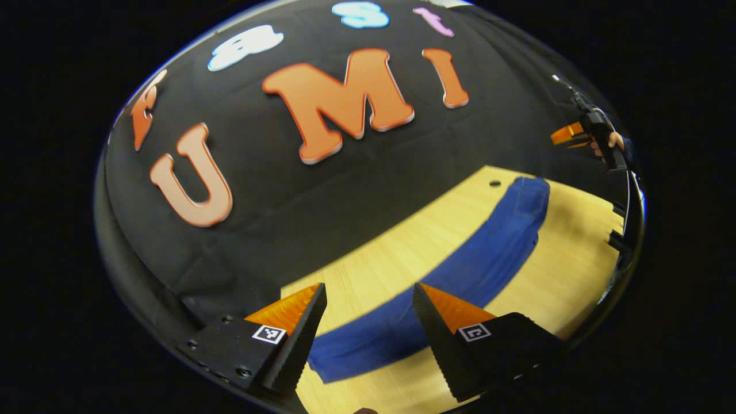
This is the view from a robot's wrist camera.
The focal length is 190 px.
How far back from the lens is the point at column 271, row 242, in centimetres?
50.5 centimetres

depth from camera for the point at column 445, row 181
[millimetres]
666 millimetres

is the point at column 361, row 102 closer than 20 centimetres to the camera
no

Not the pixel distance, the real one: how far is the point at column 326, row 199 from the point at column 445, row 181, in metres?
0.459 metres

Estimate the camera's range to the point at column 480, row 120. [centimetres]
50.2 centimetres

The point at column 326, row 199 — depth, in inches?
20.4 inches

